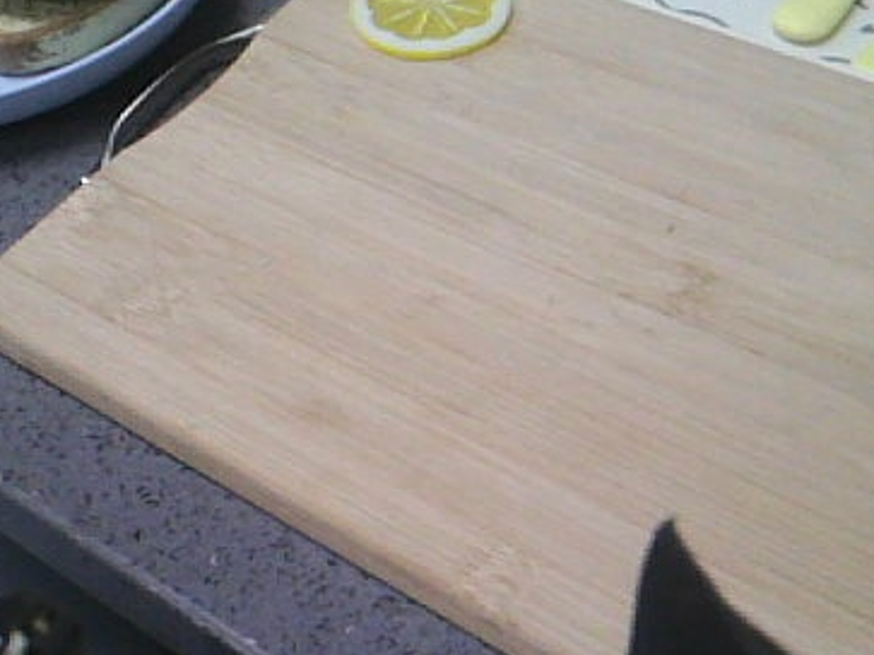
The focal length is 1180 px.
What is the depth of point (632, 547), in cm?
29.7
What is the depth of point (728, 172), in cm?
37.8
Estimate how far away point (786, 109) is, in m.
0.395
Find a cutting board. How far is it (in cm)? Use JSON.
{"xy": [605, 275], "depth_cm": 35.4}
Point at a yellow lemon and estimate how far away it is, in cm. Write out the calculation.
Location: (422, 10)
Edges: (352, 9), (509, 9)
Size in the image = 509 − 352 = 157 px
True size ≈ 5.7 cm
Depth = focal length × true size / size in the image = 1180 × 5.7 / 157 = 42.8 cm
